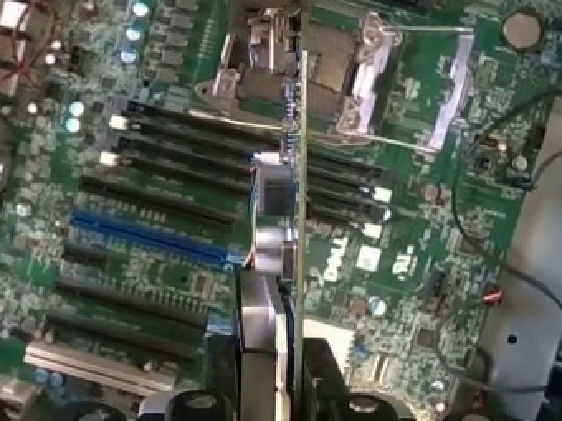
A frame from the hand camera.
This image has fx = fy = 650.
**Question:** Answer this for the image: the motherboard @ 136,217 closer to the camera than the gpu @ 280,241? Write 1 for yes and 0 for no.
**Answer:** 0

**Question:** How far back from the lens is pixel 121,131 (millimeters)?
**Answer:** 348 mm.

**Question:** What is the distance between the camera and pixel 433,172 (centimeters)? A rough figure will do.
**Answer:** Around 37 cm.

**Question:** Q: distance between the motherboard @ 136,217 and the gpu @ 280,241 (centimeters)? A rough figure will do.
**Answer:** Roughly 23 cm.

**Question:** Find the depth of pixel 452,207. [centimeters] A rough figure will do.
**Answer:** 37 cm, roughly.

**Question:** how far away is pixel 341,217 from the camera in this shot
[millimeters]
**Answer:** Roughly 366 mm.

